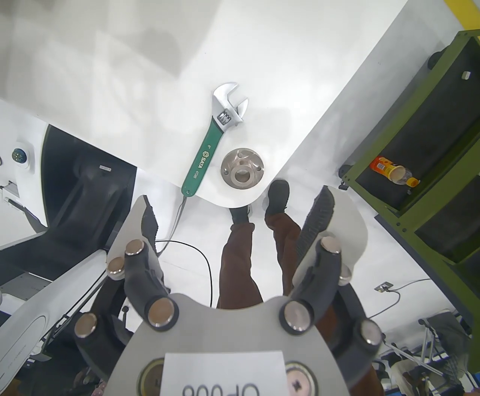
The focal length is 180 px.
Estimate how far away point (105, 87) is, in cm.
19.7
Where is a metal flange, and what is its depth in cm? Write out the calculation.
Position in the image: (242, 167)
Opposite edges: (227, 184), (257, 153)
Apparent size = sqrt((257 - 227)^2 + (184 - 153)^2) = 43 px
Actual size ≈ 5.5 cm
Distance = focal length * actual size / apparent size = 180 * 5.5 / 43 = 23.0 cm
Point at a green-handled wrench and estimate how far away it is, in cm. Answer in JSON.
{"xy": [209, 145], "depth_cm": 22.0}
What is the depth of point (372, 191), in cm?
76.9
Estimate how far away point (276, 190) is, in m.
0.908
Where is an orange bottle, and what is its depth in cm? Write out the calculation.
Position in the image: (389, 171)
Opposite edges: (372, 160), (417, 185)
Apparent size = sqrt((417 - 372)^2 + (185 - 160)^2) = 51 px
Actual size ≈ 18.2 cm
Distance = focal length * actual size / apparent size = 180 * 18.2 / 51 = 64.2 cm
